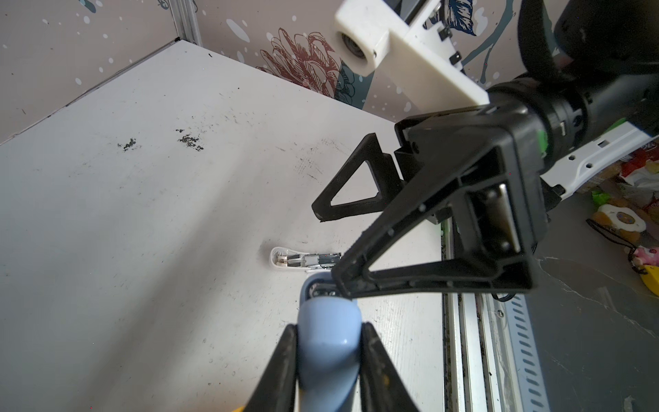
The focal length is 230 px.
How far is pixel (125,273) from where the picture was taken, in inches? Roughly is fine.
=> 11 inches.
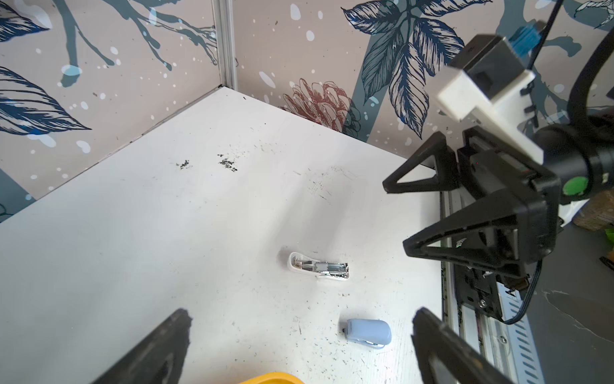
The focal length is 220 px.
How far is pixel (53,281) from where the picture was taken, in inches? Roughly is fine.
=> 12 inches.
